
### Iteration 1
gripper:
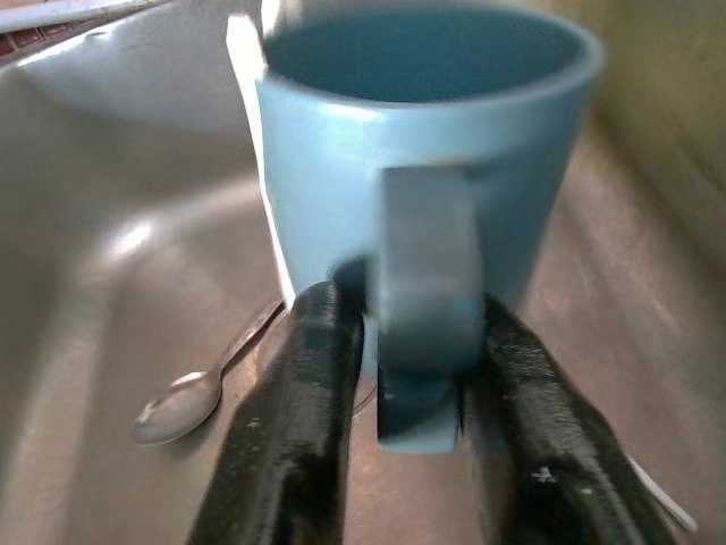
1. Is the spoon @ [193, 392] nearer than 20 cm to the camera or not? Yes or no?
No

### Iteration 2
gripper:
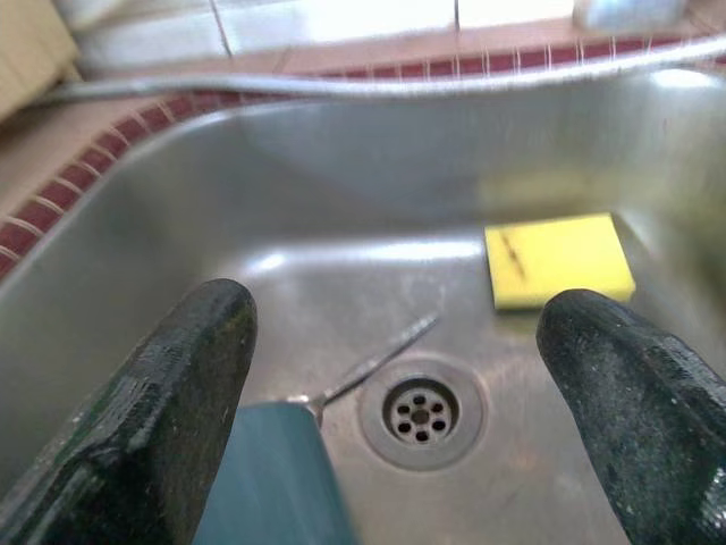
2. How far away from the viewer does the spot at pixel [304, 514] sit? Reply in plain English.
Depth: 20.4 cm.

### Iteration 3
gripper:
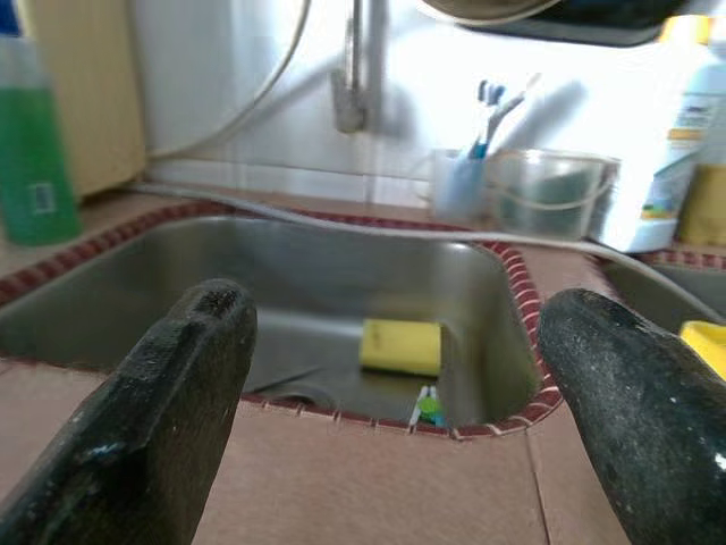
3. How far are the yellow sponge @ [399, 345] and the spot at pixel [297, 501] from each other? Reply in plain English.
My estimate is 35.3 cm.
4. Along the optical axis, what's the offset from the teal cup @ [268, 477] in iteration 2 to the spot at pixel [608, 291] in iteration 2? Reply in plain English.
It's 10.3 cm farther away.
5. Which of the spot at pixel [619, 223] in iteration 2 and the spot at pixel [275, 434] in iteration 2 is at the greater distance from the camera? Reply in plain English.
The more distant is the spot at pixel [619, 223] in iteration 2.
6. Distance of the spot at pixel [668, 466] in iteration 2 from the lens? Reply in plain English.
I'd say 6.4 cm.
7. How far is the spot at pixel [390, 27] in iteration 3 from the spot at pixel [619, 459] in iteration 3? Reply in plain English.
They're about 56.2 cm apart.
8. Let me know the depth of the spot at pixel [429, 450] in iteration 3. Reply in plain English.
Maybe 21.9 cm.
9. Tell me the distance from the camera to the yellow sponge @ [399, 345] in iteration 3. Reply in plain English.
Around 53.5 cm.
